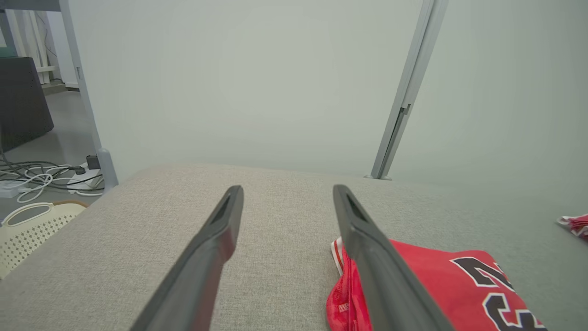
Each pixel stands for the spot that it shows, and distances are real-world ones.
The distance from the spot at pixel (174, 236) to the spot at pixel (526, 231) is 58 centimetres.
The distance from the spot at pixel (426, 151) to the spot at pixel (95, 97) is 113 centimetres.
The distance from the spot at pixel (152, 60) to the spot at pixel (163, 109) is 15 centimetres.
The spot at pixel (288, 318) lies at roughly 21 centimetres from the camera.
The picture puts the spot at pixel (95, 97) at a depth of 71 centimetres.
